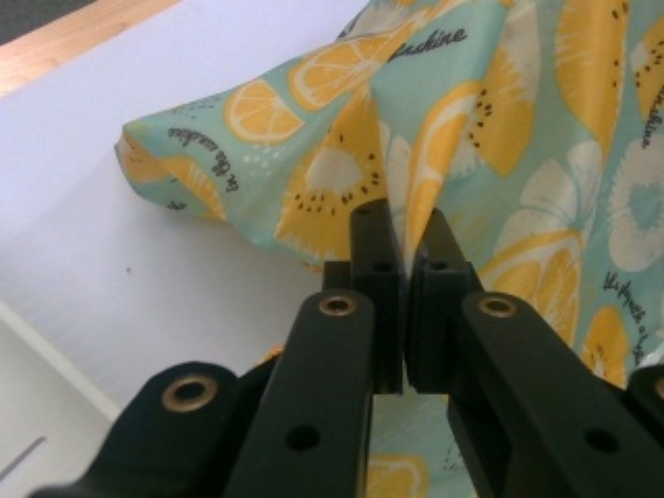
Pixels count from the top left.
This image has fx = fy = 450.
The nearer to the camera, of the cloth @ (503, 156) and the point at (212, 225), is the cloth @ (503, 156).
The nearer to the camera, of the point at (511, 117) and the point at (328, 38), is the point at (511, 117).
The nearer to the camera, of the point at (658, 160) and the point at (382, 308), is the point at (382, 308).
The nearer to the camera, of the point at (465, 295) and the point at (648, 169), is the point at (465, 295).
